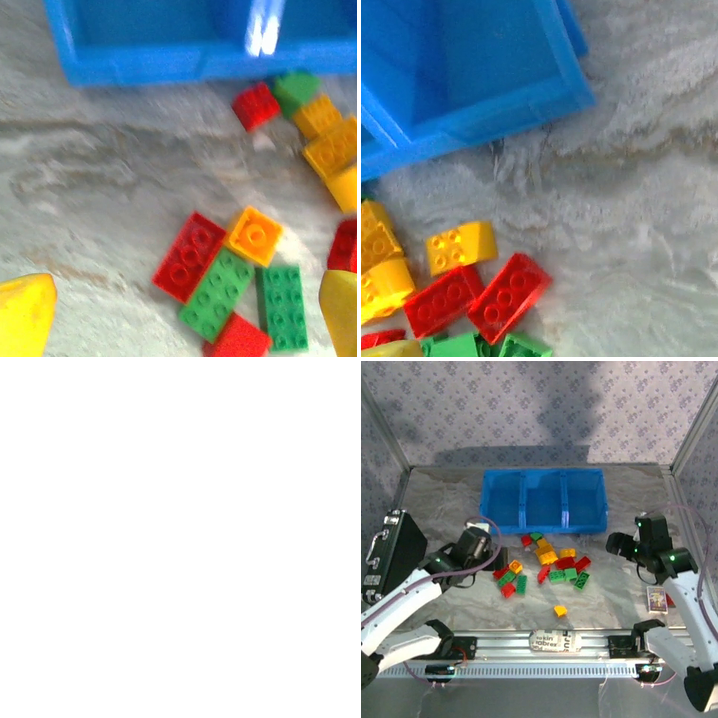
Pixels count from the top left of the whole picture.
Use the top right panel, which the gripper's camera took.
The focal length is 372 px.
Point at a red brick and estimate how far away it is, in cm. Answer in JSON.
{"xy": [508, 296], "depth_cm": 28.1}
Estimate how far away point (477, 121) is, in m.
0.27
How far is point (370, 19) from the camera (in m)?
0.27
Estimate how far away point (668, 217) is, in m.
0.27
